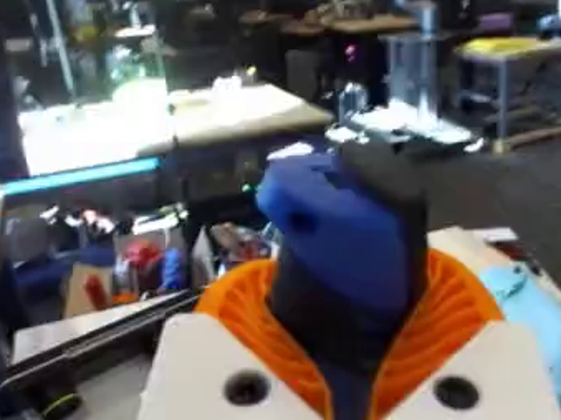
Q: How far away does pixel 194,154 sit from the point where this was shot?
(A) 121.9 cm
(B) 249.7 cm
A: B
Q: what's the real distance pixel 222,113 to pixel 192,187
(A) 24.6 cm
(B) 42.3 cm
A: B
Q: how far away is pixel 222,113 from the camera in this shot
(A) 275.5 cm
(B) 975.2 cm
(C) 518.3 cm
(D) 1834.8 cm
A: A
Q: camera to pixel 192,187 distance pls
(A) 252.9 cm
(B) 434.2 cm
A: A
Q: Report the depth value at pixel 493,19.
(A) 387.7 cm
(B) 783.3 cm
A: A
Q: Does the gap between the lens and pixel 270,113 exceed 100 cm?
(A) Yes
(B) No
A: A
